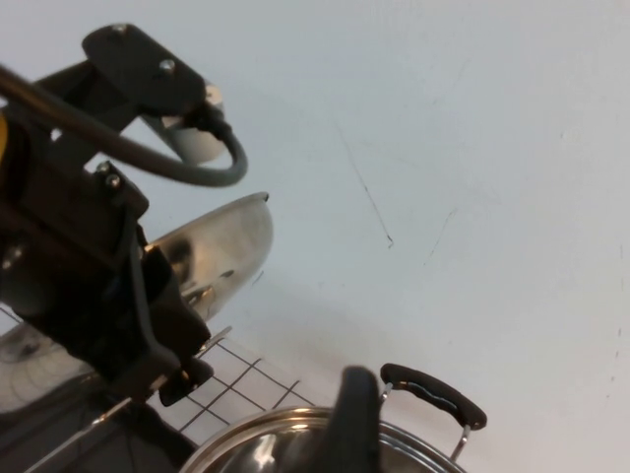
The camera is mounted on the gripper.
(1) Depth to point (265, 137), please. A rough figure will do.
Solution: 22 in
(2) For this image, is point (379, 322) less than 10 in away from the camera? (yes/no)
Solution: no
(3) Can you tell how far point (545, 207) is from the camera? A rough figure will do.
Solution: 19 in
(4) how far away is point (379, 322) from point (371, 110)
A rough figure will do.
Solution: 8 in
